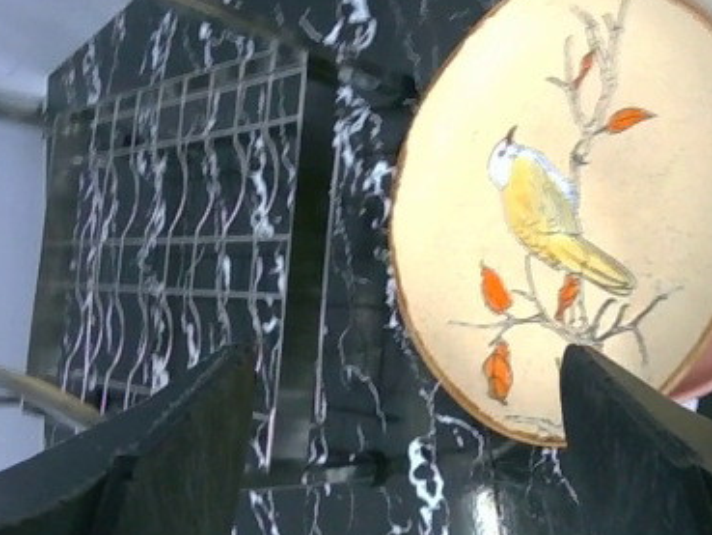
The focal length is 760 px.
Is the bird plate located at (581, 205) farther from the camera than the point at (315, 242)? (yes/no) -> No.
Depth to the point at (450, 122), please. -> ~0.380 m.
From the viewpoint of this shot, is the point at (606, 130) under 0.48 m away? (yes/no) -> Yes.
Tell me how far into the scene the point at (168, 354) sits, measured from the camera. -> ~0.696 m.
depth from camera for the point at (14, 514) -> ~0.071 m.
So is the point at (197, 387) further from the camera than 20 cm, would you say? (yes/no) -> No.
